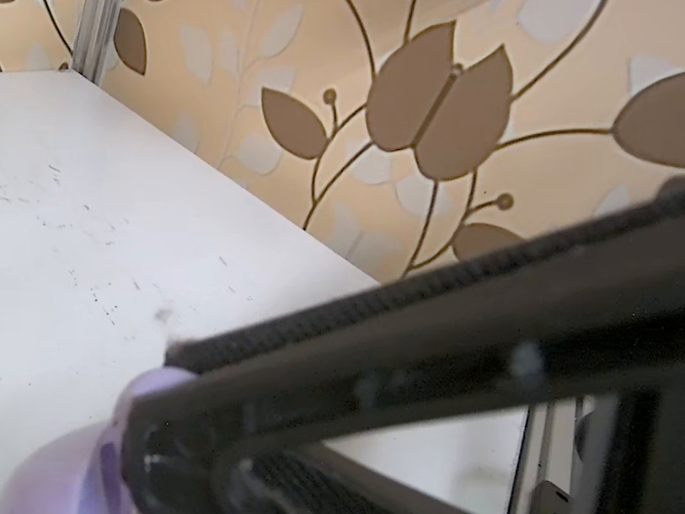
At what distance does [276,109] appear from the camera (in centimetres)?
76.3

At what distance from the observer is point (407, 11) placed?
693 mm

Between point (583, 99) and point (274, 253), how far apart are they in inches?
12.94

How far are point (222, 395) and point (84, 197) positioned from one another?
1.708 ft

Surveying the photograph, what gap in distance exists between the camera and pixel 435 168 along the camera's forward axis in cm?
71.8

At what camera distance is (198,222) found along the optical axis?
1.946ft

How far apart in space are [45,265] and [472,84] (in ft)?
1.593

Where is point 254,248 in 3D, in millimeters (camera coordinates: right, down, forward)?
(-98, -7, 610)

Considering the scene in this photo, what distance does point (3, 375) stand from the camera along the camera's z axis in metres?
0.310

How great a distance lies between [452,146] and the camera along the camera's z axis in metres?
0.708

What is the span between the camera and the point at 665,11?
628mm

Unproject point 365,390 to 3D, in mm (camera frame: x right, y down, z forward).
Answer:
(2, 14, 63)

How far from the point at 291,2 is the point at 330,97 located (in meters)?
0.114

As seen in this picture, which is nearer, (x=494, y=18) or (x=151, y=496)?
(x=151, y=496)

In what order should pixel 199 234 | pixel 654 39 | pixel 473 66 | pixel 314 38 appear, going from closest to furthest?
1. pixel 199 234
2. pixel 654 39
3. pixel 473 66
4. pixel 314 38

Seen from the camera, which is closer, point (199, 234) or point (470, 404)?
point (470, 404)

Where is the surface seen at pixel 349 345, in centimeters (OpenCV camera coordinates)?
(0.0, 0.9, 6.3)

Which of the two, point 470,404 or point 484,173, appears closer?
point 470,404

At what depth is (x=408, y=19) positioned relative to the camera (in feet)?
2.274

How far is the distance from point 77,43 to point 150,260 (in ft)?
1.535

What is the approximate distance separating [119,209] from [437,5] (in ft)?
1.293

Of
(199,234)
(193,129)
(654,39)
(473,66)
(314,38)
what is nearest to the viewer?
(199,234)

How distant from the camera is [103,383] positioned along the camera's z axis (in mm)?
349
